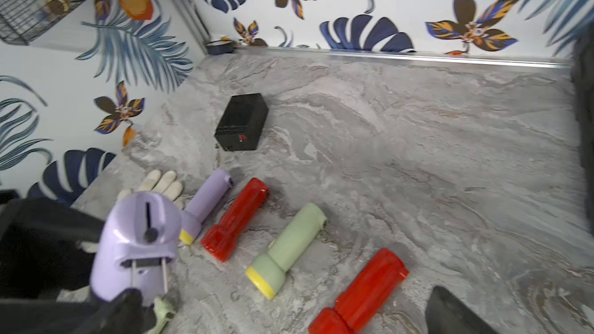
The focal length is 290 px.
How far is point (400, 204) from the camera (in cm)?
38.7
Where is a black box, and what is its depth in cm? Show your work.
Position in the image: (245, 113)
Edges: (232, 150), (251, 94)
Apparent size = √((251 − 232)² + (150 − 94)²) = 59 px
Physical size ≈ 10.9 cm
Distance = focal length × physical size ÷ apparent size = 290 × 10.9 ÷ 59 = 53.6 cm
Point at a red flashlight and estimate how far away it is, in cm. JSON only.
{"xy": [335, 329], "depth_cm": 29.1}
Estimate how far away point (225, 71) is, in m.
0.77
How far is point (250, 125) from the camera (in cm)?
52.2
